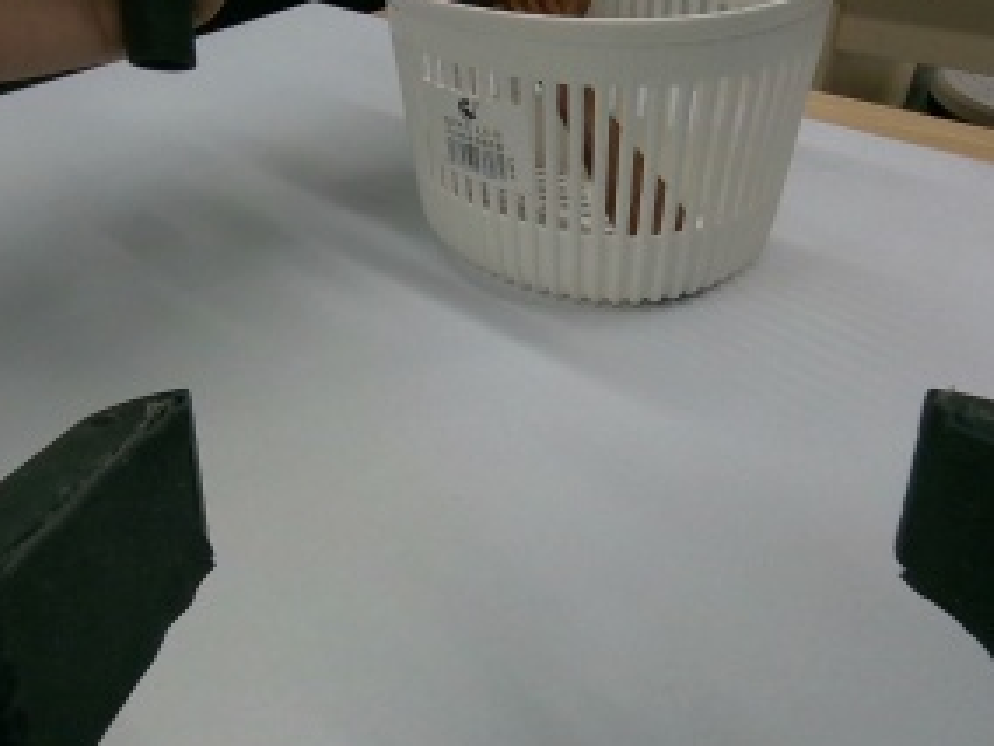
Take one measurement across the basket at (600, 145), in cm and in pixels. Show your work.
Actual size ≈ 13.9 cm
Edges: (407, 127), (799, 127)
Size in the image = 799 − 407 = 392 px
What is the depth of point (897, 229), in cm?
31.4
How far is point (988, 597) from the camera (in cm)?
7.9
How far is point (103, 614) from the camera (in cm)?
6.7
